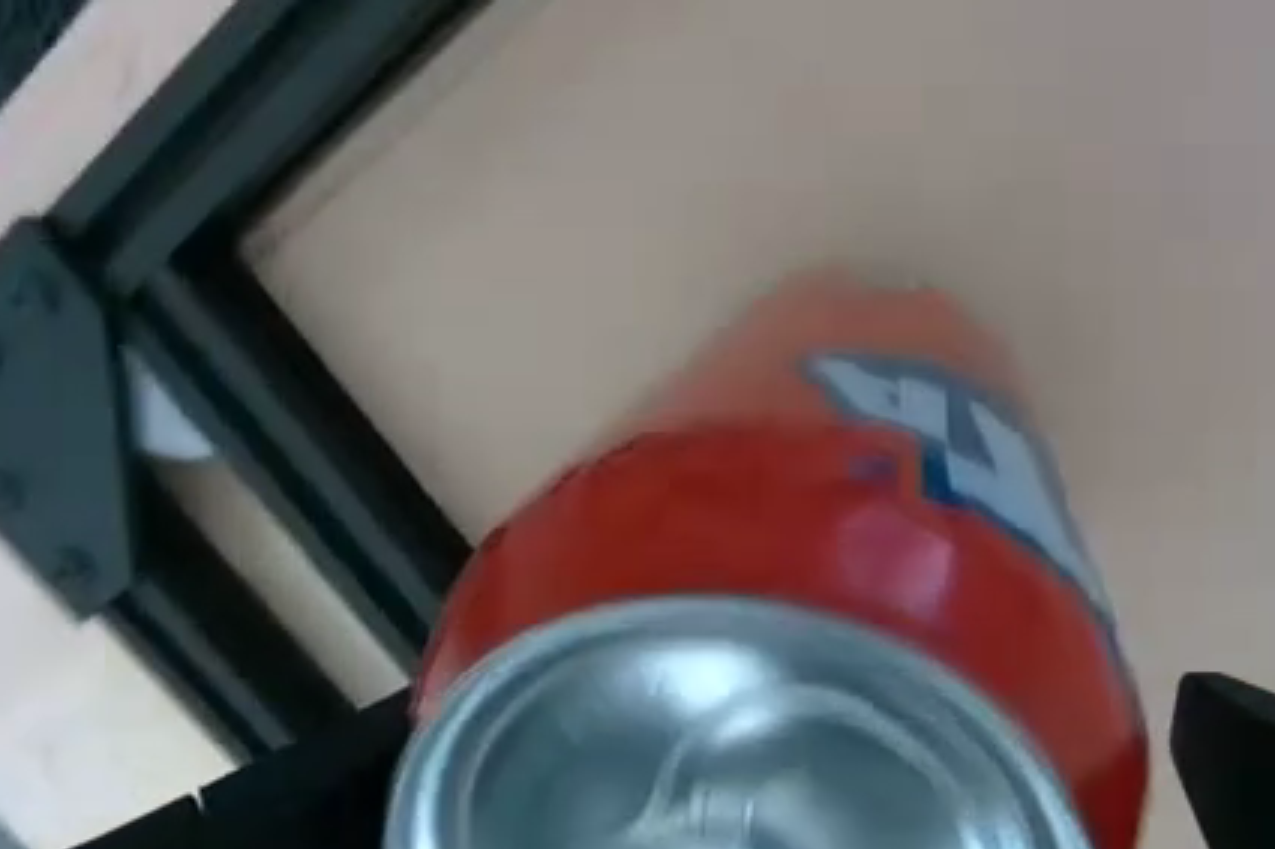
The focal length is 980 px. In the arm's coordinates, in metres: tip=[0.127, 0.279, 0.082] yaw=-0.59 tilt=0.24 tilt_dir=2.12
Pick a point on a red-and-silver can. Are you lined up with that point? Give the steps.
Red-and-silver can: at (766, 811)
Going straight down, the gripper lands at: (827, 719)
Error right in the picture ≈ 0.001 m
Error up in the picture ≈ 0.011 m, ignoring height (the point only appears below the landing spot because of the viewpoint)
Picture right, in the arm's axes = (cos(yaw), sin(yaw)) = (cos(-0.59), sin(-0.59)) = (0.831, -0.556)
Picture up, in the arm's axes = (-sin(yaw), cos(yaw)) = (0.556, 0.831)
Move = error right × picture right + error up × picture up = 0.001 × (0.831, -0.556) + 0.011 × (0.556, 0.831) = (0.007, 0.009) m
Goal = tip + move = (0.127, 0.279) + (0.007, 0.009) = (0.134, 0.288) m
Distance to move = √(0.007² + 0.009²) = 0.011 m
Lined up (within 0.02 m)? 0.011 < 0.02, so yes
